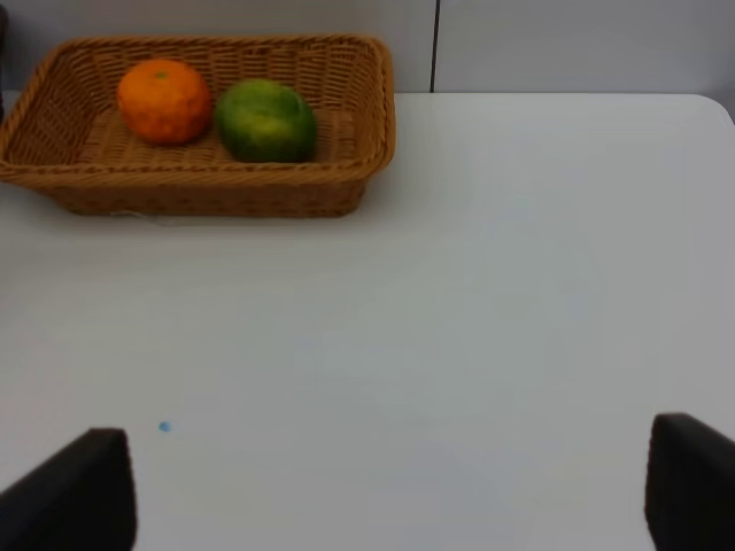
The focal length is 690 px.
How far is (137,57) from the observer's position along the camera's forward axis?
1.970 feet

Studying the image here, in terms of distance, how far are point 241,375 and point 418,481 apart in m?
0.132

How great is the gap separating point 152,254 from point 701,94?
513 millimetres

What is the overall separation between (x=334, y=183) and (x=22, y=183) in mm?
216

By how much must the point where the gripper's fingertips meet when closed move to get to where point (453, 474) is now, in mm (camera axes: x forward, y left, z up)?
(279, -46, -81)

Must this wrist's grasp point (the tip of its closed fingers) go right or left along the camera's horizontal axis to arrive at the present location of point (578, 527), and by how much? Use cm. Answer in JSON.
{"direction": "right", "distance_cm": 11.0}

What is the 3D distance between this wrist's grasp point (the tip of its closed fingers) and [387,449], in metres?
0.299

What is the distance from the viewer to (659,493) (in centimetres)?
11.4

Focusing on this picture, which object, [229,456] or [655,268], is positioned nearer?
[229,456]

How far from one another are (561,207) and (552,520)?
0.258 m

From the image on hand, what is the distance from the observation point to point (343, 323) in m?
0.475

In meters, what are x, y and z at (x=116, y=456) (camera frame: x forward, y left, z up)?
(0.113, 0.040, -0.028)

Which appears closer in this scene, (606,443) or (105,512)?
(105,512)

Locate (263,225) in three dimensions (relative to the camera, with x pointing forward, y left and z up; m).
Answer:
(0.543, 0.080, 0.043)

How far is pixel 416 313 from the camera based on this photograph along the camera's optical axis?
47.9 centimetres

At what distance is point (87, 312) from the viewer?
0.486 metres

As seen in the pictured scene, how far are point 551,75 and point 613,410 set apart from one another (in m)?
0.344

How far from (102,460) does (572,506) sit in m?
0.333

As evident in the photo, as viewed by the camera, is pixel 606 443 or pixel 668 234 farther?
pixel 668 234

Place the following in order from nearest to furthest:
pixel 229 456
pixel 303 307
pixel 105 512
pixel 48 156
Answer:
pixel 105 512, pixel 229 456, pixel 303 307, pixel 48 156

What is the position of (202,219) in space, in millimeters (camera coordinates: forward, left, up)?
(548, 128, 48)

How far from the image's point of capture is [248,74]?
0.612 metres

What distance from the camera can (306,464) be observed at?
40.5 cm

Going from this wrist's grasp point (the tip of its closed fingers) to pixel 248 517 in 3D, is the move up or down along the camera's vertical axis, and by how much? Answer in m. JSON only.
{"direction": "down", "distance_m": 0.100}

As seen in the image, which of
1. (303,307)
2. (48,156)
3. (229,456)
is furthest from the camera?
(48,156)

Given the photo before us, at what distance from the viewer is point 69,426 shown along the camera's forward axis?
42.6 cm

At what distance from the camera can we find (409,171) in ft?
1.913
